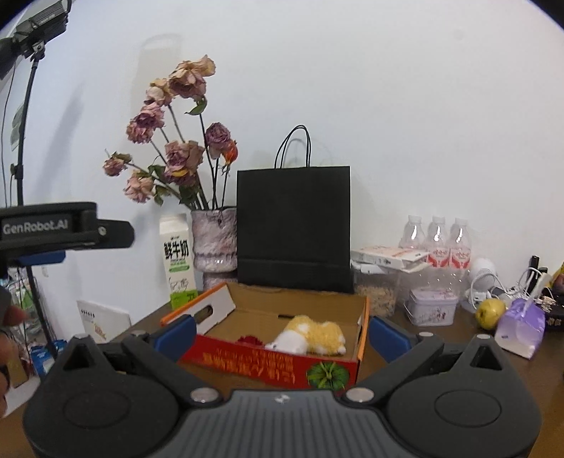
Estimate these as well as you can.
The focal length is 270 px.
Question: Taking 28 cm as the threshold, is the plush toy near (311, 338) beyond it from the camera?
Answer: Yes

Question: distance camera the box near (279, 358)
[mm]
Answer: About 324 mm from the camera.

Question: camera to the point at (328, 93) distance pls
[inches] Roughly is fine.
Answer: 24 in, roughly.

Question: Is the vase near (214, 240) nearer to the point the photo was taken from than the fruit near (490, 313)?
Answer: No

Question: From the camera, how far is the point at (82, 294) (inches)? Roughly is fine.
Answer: Maybe 38 in.

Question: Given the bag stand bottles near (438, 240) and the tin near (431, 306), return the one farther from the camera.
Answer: That would be the bag stand bottles.

